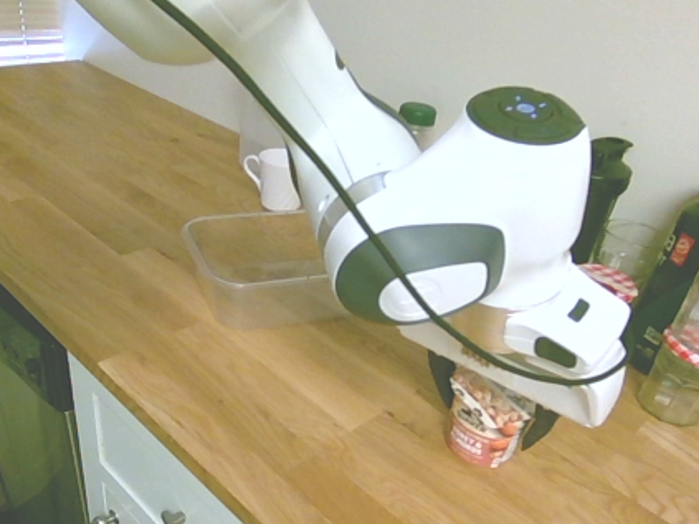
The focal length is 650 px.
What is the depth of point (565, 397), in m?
0.513
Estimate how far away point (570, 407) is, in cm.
51.7
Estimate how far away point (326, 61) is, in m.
0.414
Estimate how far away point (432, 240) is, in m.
0.387
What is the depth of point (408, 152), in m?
0.439
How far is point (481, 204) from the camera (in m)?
0.387
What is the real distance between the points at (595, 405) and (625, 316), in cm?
7.0
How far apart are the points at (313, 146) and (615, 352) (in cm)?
26.6
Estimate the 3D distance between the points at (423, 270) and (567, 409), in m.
0.213
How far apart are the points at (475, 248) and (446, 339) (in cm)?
18.8
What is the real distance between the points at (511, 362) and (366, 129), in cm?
22.1
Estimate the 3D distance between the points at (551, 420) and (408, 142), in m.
0.268
